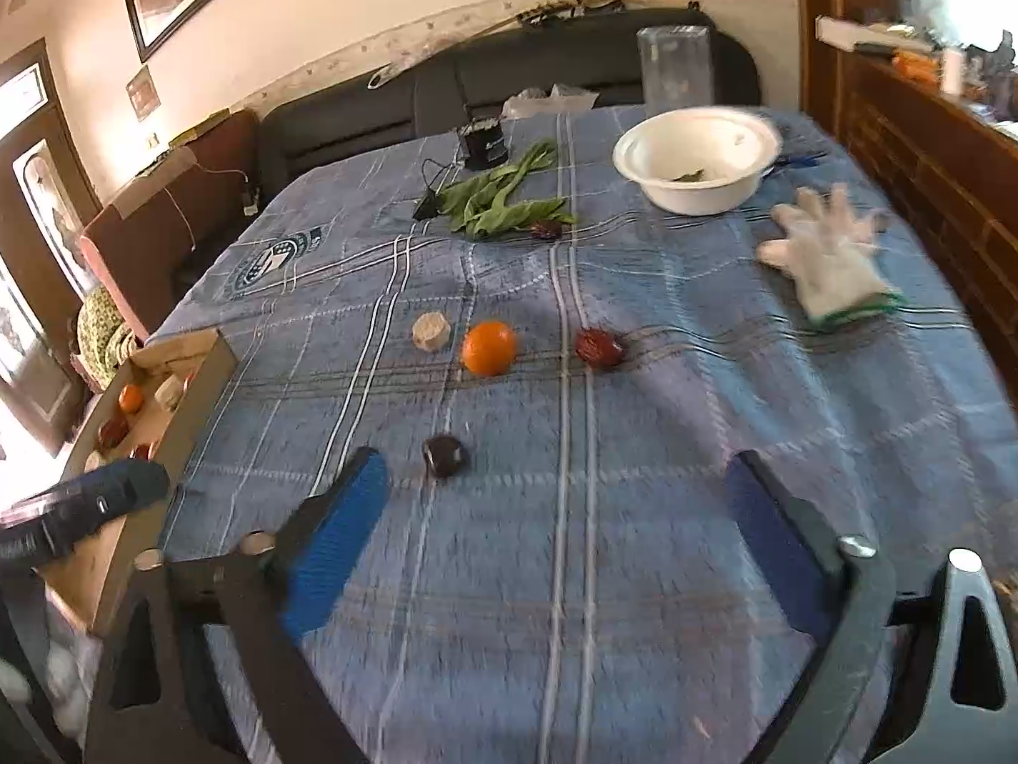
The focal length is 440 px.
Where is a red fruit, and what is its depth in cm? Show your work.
Pixel: (599, 348)
Edge pixels: (574, 348), (626, 348)
Apparent size = 626 - 574 = 52 px
Real size: about 3.2 cm
Depth = focal length * real size / apparent size = 440 * 3.2 / 52 = 27.1 cm
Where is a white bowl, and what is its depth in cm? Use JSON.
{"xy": [698, 167], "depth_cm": 40.0}
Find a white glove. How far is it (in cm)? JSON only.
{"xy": [830, 253], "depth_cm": 26.4}
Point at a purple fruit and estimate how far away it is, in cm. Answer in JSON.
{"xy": [446, 455], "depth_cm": 22.1}
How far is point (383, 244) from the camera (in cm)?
41.8
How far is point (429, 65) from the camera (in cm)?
119.9
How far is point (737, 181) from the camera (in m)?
0.307
